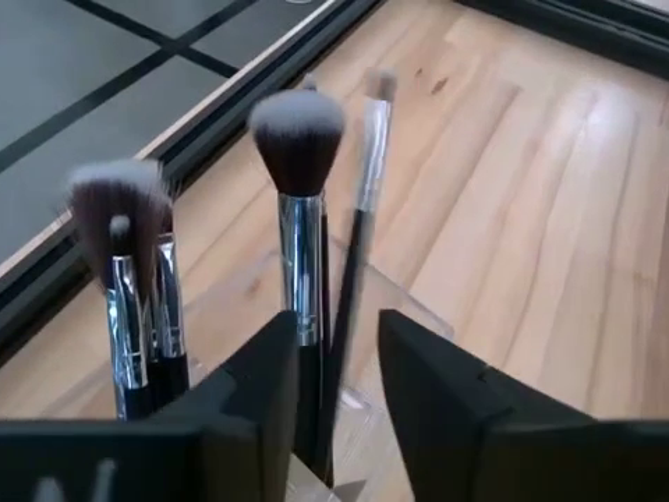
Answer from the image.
- If your gaze crosses the photo side to side and lands on the thin brush near 356,239 later than the brushes near 137,265, which edge is it heading toward, right or left?
- Right
- Which one, the thin brush near 356,239 or the brushes near 137,265, is not the leftmost of the two?
- The thin brush
